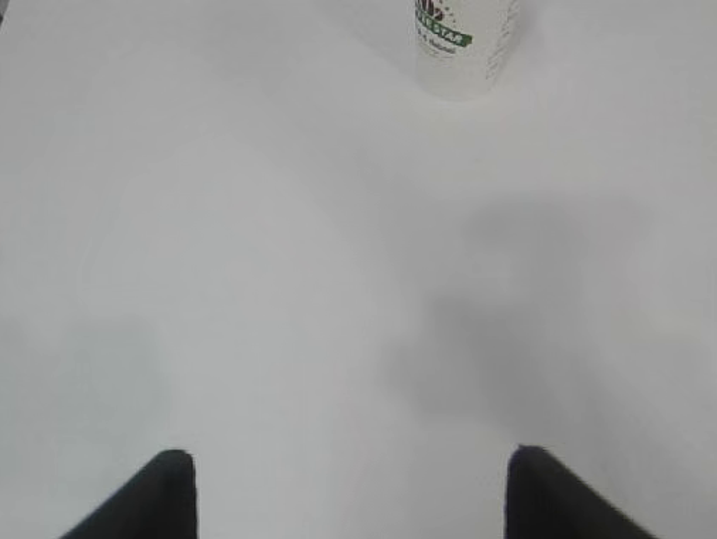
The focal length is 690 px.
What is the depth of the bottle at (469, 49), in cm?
44.7
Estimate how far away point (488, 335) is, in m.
0.391
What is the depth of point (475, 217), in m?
0.434
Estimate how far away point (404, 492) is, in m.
0.347
